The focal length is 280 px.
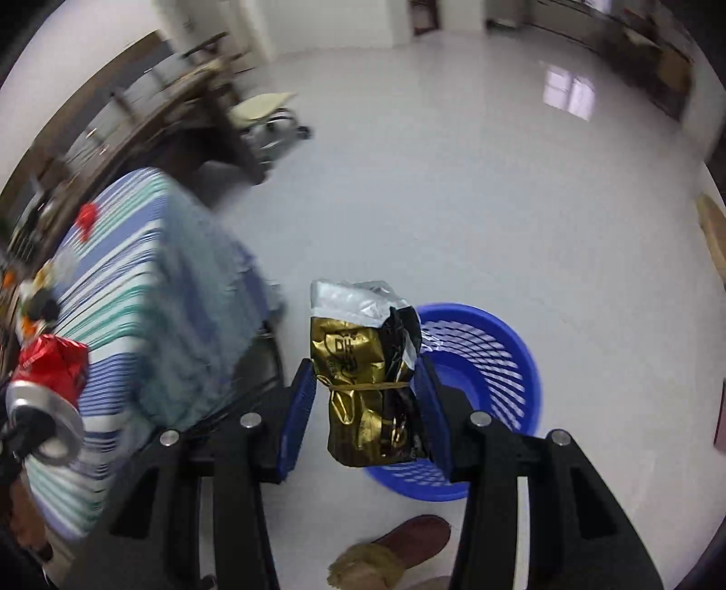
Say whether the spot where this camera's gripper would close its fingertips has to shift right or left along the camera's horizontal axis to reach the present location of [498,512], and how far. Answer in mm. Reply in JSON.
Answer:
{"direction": "right", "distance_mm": 28}

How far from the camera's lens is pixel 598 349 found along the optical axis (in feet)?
1.619

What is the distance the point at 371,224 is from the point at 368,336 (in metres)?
0.684

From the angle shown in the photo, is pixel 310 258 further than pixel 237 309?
Yes

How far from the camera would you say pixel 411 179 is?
806 mm

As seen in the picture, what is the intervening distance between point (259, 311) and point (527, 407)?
521 millimetres

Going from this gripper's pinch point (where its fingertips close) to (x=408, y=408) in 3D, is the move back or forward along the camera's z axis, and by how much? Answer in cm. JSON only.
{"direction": "back", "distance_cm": 2.4}

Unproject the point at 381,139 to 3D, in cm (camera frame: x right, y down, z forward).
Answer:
(7.3, -60.5, 92.8)

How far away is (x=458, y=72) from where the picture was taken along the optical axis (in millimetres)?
1186

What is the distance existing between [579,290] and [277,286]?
0.801 m

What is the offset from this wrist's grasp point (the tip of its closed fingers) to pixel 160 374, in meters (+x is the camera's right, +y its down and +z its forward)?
(-0.223, 0.045, 0.111)

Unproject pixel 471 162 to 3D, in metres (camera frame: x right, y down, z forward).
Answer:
(0.364, -0.461, 0.805)

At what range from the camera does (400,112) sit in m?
1.008

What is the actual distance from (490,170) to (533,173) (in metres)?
0.163

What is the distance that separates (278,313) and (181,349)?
399 millimetres

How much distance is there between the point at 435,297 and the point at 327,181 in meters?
0.532

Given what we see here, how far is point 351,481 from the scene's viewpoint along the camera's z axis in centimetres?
49.5

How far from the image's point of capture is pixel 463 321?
1.190ft

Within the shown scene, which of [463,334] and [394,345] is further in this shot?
[463,334]

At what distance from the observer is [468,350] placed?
0.425 m

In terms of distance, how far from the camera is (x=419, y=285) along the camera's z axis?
2.141 ft

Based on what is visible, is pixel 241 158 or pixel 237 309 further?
pixel 241 158

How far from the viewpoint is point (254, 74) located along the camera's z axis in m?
1.832

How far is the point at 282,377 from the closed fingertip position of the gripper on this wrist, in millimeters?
531

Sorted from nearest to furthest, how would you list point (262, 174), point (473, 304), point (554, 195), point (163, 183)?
point (163, 183), point (473, 304), point (554, 195), point (262, 174)

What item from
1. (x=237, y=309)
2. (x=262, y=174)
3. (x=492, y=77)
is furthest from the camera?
(x=492, y=77)

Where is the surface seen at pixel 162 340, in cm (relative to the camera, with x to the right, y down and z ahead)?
(-21.3, 4.3, 23.9)
